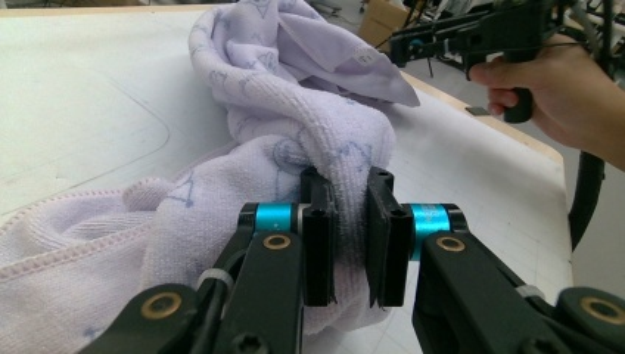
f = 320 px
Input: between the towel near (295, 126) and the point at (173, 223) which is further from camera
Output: towel near (295, 126)
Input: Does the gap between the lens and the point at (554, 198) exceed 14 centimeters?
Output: yep
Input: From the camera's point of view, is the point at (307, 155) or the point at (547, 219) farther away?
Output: point at (547, 219)
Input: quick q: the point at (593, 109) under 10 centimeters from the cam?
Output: nope
